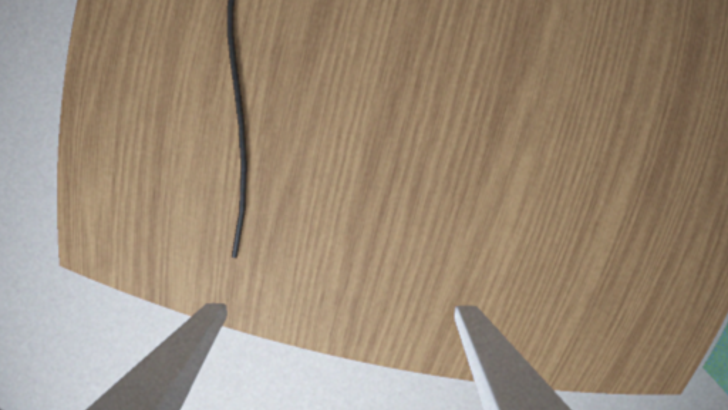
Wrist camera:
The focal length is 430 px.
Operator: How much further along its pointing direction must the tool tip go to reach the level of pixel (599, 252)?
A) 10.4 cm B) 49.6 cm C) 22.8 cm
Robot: C
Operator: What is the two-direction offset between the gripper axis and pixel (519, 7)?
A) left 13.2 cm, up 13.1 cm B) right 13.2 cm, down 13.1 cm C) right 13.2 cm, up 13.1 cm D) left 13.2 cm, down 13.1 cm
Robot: C
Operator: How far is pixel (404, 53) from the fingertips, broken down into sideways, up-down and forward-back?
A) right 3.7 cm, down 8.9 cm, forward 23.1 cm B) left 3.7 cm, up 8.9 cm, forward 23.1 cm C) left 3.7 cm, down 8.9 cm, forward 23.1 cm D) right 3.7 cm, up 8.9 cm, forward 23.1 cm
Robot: D
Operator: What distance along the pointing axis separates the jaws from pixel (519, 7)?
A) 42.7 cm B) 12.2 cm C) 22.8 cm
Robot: C
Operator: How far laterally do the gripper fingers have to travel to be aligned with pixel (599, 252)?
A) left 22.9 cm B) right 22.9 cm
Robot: B
